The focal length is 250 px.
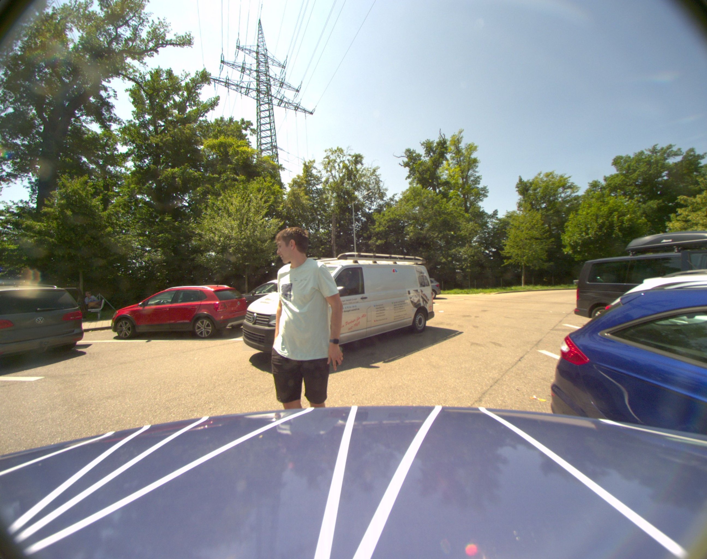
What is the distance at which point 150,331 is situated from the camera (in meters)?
6.94

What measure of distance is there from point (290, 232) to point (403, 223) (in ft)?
43.9

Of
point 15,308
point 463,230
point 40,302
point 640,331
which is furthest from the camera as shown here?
point 463,230

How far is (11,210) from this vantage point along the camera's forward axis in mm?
18073

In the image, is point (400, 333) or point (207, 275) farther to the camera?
point (207, 275)

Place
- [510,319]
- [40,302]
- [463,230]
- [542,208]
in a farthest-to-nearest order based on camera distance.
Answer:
[542,208]
[463,230]
[510,319]
[40,302]

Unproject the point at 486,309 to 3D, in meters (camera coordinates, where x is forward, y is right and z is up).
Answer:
(12.42, 6.59, -1.34)

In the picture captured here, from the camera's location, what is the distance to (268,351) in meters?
2.02

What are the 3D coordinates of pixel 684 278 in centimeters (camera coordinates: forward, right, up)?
(440, 584, 7)

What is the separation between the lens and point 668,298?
327 cm

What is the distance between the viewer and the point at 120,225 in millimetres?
12890

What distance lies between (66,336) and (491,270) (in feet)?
127

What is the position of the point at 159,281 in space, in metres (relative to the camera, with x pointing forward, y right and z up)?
(19.98, -15.74, 0.05)

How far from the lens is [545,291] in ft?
74.1

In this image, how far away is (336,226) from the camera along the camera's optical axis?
28721mm

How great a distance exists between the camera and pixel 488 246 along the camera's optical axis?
34763 mm

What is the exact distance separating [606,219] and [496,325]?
1026 inches

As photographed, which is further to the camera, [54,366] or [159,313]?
[159,313]

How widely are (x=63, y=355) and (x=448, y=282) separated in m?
32.2

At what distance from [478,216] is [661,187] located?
3938cm

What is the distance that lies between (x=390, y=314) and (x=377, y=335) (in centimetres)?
66

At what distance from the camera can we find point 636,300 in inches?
141

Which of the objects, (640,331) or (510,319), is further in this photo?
(510,319)
